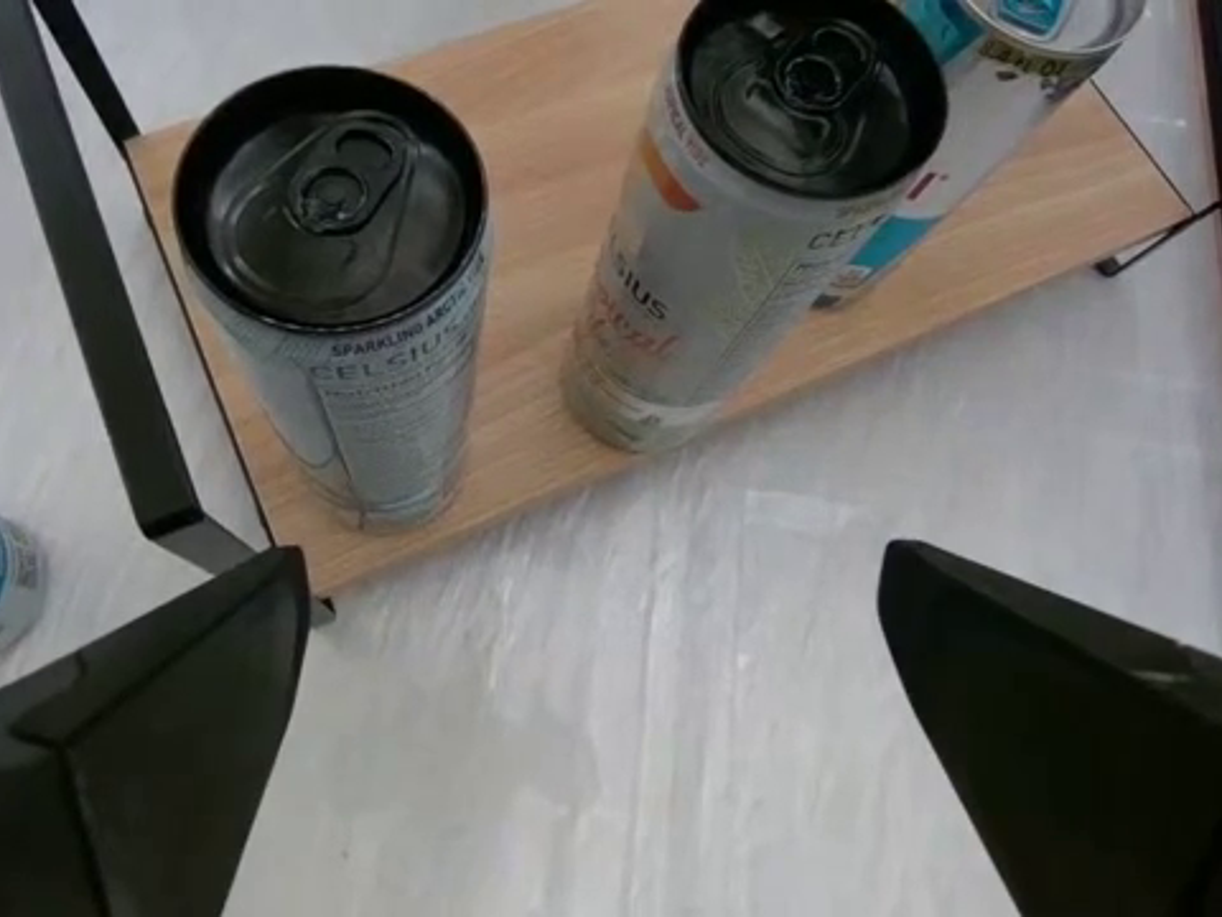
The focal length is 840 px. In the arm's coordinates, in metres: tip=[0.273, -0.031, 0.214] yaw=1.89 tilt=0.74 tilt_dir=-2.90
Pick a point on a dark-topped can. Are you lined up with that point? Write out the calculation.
Dark-topped can: pixel (329, 182)
Where the gripper would land if it went straight down: (500, 729)
Offset right in the picture ≈ -0.043 m
Offset up in the picture ≈ 0.077 m
Picture right, in the arm's axes = (cos(yaw), sin(yaw)) = (cos(1.89), sin(1.89)) = (-0.314, 0.949)
Picture up, in the arm's axes = (-sin(yaw), cos(yaw)) = (-0.949, -0.314)
Move = offset right × picture right + offset up × picture up = -0.043 × (-0.314, 0.949) + 0.077 × (-0.949, -0.314) = (-0.060, -0.065) m
New position = tip + move = (0.273, -0.031) + (-0.060, -0.065) = (0.213, -0.096) m
Distance to move = √((-0.060)² + (-0.065)²) = 0.088 m
Lined up (within 0.02 m)? 0.088 ≥ 0.02, so no
